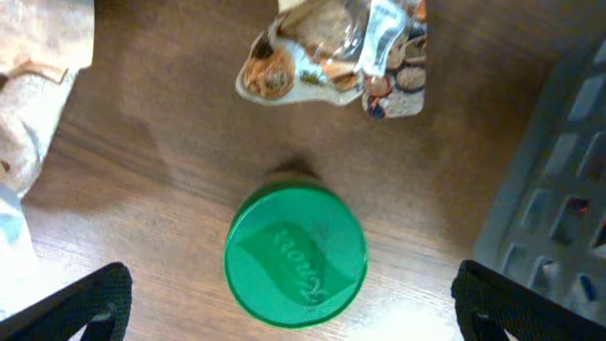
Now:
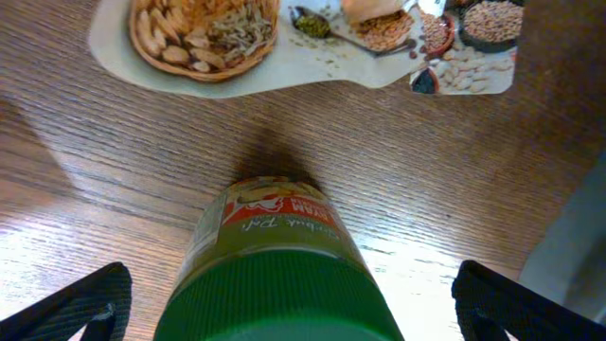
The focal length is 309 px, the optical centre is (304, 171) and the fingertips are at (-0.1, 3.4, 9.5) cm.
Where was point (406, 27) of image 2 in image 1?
[355, 79]
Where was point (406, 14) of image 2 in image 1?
[356, 73]
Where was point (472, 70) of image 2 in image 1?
[402, 103]
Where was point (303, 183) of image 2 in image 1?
[310, 175]
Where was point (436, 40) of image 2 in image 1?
[383, 88]
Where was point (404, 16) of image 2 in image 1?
[355, 74]
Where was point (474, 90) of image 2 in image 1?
[403, 113]
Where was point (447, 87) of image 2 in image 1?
[390, 113]
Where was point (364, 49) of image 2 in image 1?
[335, 89]
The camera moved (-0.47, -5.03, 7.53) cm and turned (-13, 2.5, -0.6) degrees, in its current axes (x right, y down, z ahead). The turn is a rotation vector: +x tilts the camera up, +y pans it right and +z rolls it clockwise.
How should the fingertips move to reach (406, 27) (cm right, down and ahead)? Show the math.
Match in image 1: (355, 79)
Lens distortion: small
Corrected for the turn = (355, 79) rotated by (13, -2.5, 0.6) degrees = (347, -3)
Disparity in x = 347 - 406 = -59 px
Pixels from centre = 347 - 304 = 43 px
Depth = (focal length × move right - pixels from centre × move ahead) / disparity = (309 × (-0.47) - 43 × 7.53) / (-59) = (-145.23 - 323.79) / (-59) = -469.02 / (-59) = 7.9 cm
Right of the camera = (x - centre x) × depth / focal length = (406 - 304) × 7.9 / 309 = 2.6 cm
Down from the camera = (y - centre y) × depth / focal length = (27 - 171) × 7.9 / 309 = -3.7 cm
From the fingertips = (right, down, depth) - fingertips = (2.6, -3.7, 7.9) - (-0.1, 3.4, 9.5) = (2.7, -7.1, -1.6) cm
Between the fingers? no
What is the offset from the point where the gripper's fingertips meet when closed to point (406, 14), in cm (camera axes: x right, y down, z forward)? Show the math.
Match in image 1: (356, 73)
Lens distortion: small
Corrected for the turn = (356, 73) rotated by (13, -2.5, 0.6) degrees = (348, -10)
Disparity in x = 348 - 406 = -58 px
Pixels from centre = 348 - 304 = 44 px
Depth = (focal length × move right - pixels from centre × move ahead) / disparity = (309 × (-0.47) - 44 × 7.53) / (-58) = (-145.23 - 331.32) / (-58) = -476.55 / (-58) = 8.2 cm
Right of the camera = (x - centre x) × depth / focal length = (406 - 304) × 8.2 / 309 = 2.7 cm
Down from the camera = (y - centre y) × depth / focal length = (14 - 171) × 8.2 / 309 = -4.2 cm
From the fingertips = (right, down, depth) - fingertips = (2.7, -4.2, 8.2) - (-0.1, 3.4, 9.5) = (2.8, -7.6, -1.3) cm
Between the fingers? no
